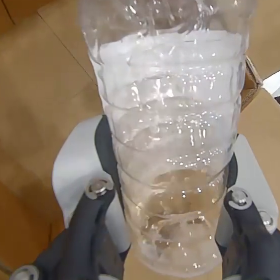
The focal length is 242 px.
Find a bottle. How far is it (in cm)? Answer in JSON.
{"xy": [166, 73], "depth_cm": 8.4}
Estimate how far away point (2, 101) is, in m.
0.298
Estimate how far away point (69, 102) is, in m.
0.330
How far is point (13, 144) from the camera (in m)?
0.308
